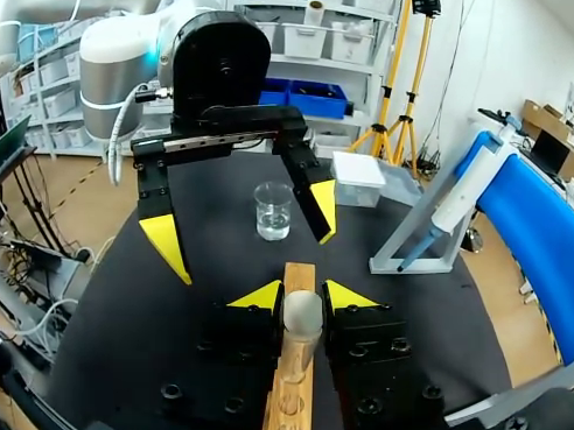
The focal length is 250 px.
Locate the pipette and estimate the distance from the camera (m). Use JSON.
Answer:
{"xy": [452, 196], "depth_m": 0.213}

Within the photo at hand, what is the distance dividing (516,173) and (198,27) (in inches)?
11.39

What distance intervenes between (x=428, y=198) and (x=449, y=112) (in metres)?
2.50

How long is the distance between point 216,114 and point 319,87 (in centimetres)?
209.1

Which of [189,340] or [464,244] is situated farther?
[464,244]

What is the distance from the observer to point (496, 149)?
0.16m

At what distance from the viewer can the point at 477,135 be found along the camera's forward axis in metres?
0.21

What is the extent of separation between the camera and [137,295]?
0.32 meters

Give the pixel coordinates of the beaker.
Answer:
(273,210)

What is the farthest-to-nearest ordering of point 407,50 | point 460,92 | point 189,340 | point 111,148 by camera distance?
1. point 460,92
2. point 407,50
3. point 189,340
4. point 111,148

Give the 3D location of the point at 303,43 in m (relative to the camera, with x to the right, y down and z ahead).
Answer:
(0.091, -1.092, 1.298)

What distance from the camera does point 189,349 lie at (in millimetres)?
271

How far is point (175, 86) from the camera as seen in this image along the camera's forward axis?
0.14m

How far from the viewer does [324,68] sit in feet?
6.26

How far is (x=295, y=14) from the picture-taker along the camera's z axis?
4.890ft

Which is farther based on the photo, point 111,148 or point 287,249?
point 287,249

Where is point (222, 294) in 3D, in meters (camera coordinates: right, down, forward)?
(-0.096, 0.118, 0.343)

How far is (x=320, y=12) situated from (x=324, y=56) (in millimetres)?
398

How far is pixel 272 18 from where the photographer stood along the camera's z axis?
152.3 cm
